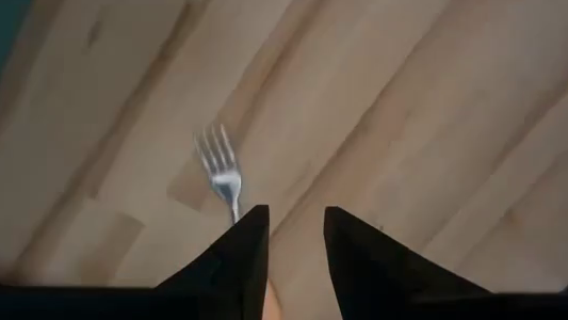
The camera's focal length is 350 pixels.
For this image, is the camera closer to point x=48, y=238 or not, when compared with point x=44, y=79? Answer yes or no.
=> No.
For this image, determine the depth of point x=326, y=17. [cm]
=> 23.3 centimeters.
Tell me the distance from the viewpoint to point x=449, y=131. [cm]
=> 28.6 centimeters.
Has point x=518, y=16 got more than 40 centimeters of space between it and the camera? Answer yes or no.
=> No.
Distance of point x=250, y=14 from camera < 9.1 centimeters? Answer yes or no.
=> No.
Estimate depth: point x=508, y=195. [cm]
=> 32.5 centimeters.
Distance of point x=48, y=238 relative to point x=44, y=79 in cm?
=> 11.5 centimeters.
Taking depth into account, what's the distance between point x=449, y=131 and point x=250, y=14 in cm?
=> 18.3 centimeters.
